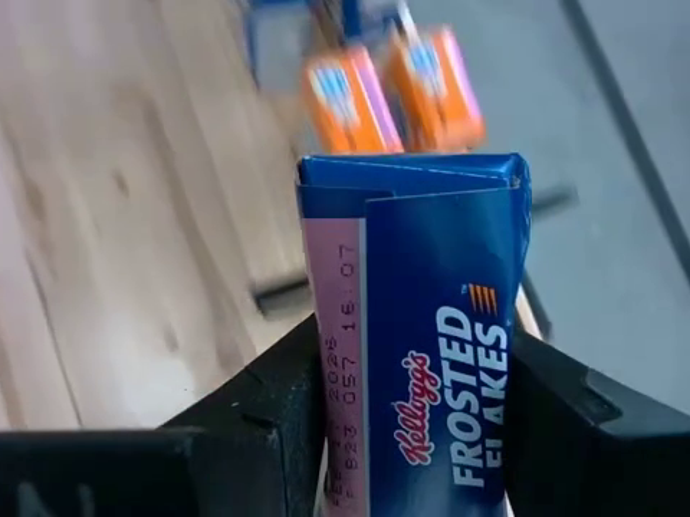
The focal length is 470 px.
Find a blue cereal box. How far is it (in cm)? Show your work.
Location: (417, 217)
Edge pixels: (321, 335), (511, 335)
Size in pixels = 511 - 321 = 190 px
Real size ~ 3.0 cm
Depth = focal length * real size / size in pixels = 470 * 3.0 / 190 = 7.4 cm
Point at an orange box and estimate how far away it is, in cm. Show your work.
Location: (344, 95)
Edge pixels: (312, 120), (382, 95)
Size in pixels = sqrt((382 - 312)**2 + (120 - 95)**2) = 74 px
Real size ~ 4.4 cm
Depth = focal length * real size / size in pixels = 470 * 4.4 / 74 = 27.9 cm
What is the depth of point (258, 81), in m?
0.371
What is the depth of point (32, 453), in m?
0.034
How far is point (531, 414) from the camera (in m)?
0.074
